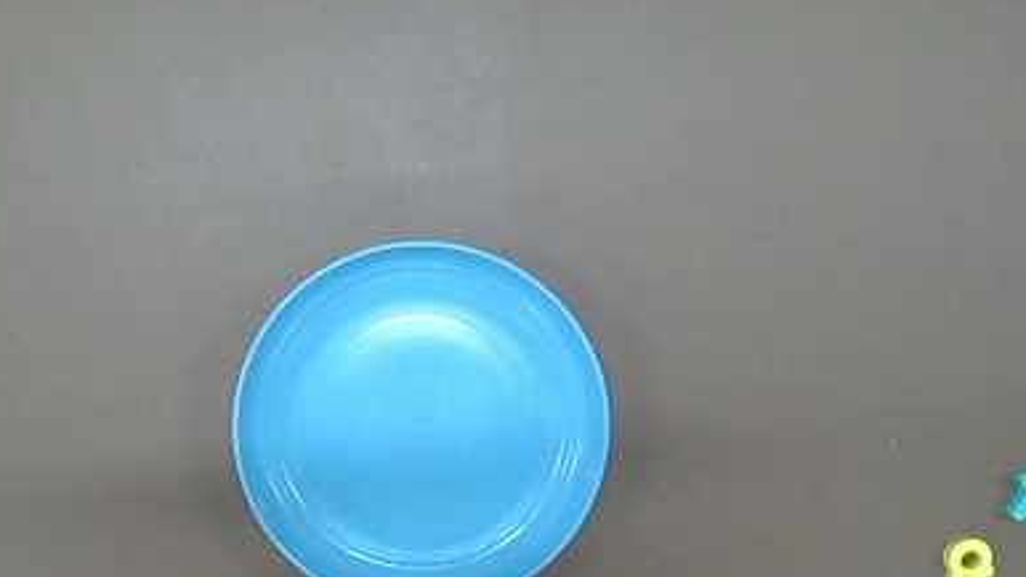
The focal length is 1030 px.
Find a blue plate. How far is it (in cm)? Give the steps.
Position in the image: (423, 397)
Endpoints: (235, 426), (607, 426)
Apparent size = 607 - 235 = 372 px
Real size ≈ 19.8 cm
Distance = focal length × real size / apparent size = 1030 × 19.8 / 372 = 54.8 cm
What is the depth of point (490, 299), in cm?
54.9
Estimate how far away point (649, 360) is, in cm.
56.4
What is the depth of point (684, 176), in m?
0.55
